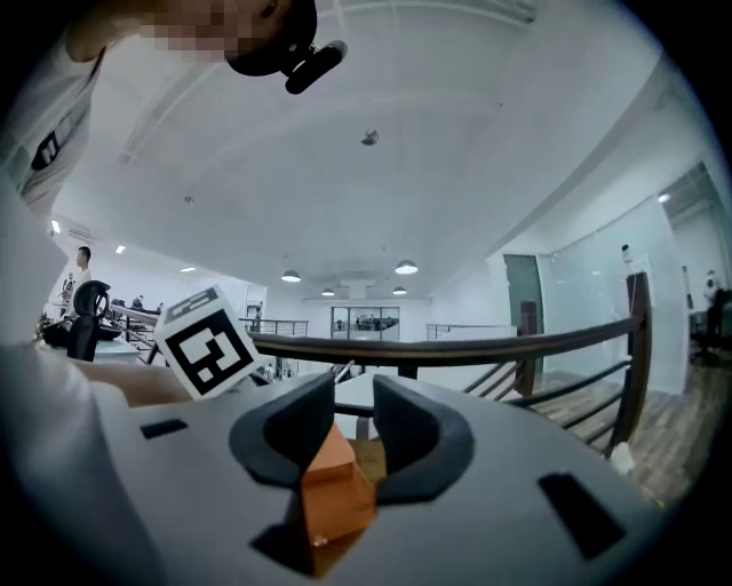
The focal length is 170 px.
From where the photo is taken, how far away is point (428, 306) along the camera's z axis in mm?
6421

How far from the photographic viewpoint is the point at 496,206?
5.680 ft

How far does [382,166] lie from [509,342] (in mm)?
2838

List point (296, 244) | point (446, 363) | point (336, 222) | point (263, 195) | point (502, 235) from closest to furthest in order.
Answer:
point (446, 363) → point (502, 235) → point (263, 195) → point (336, 222) → point (296, 244)

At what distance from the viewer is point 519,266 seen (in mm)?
2498

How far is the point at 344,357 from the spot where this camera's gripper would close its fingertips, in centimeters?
40.0

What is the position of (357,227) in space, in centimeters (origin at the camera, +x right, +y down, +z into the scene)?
(-5.4, -150.7, 390.5)

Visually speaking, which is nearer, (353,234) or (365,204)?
(365,204)

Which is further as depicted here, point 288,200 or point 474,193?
point 288,200

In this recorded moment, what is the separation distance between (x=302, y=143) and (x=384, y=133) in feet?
3.696

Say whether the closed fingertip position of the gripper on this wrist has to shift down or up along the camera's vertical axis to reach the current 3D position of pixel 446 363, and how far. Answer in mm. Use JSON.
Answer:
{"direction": "down", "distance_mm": 145}

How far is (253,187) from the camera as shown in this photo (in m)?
2.567

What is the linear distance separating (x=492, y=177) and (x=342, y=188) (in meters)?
2.334

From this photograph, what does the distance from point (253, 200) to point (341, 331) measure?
5.289 meters

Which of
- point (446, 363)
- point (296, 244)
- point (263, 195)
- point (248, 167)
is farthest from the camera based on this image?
point (296, 244)

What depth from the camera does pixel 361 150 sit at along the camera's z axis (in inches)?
81.14

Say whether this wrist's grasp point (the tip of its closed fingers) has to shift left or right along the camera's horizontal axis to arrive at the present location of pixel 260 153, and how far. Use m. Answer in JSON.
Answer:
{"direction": "left", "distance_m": 1.476}

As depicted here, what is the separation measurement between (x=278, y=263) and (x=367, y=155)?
416.7cm

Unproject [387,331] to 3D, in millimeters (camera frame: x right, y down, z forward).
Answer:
(1058, 1535, 6535)

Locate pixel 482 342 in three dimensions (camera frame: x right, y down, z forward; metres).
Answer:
(0.346, 0.145, 0.419)

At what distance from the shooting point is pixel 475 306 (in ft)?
10.378

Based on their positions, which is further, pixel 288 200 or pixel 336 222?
pixel 336 222

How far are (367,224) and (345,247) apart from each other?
119.1cm

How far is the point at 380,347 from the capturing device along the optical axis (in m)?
0.467

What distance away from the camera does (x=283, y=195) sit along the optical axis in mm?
2854

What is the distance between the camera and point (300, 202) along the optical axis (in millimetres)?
3067

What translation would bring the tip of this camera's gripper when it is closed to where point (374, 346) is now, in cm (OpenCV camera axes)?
(4.9, 10.1, 36.7)
